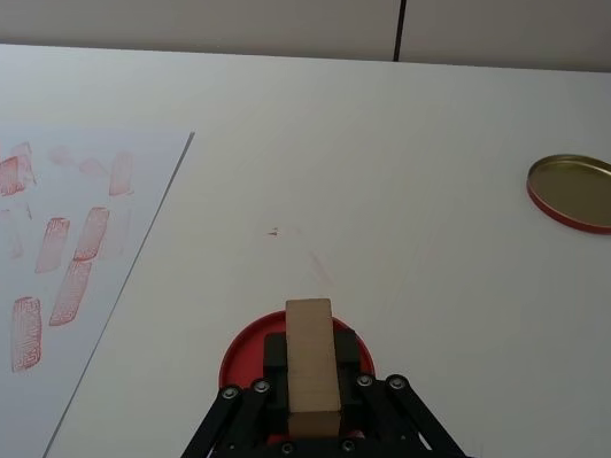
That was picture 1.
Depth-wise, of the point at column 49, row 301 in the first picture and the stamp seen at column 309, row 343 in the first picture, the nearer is the stamp seen at column 309, row 343 in the first picture.
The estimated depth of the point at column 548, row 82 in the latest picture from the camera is 37 cm.
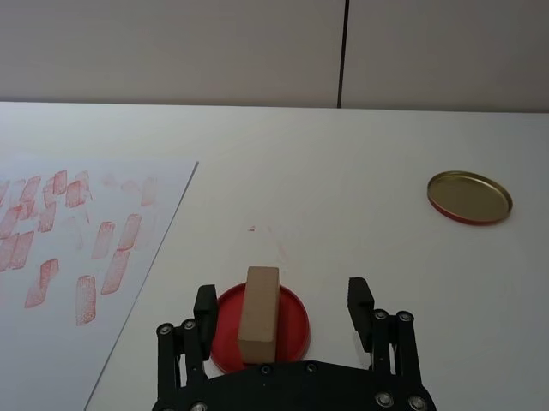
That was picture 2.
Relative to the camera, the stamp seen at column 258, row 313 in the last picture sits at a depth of 18 cm.
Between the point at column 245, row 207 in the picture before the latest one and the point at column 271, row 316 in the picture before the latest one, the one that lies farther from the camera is the point at column 245, row 207 in the picture before the latest one.
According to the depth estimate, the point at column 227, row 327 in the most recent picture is 22 cm from the camera.
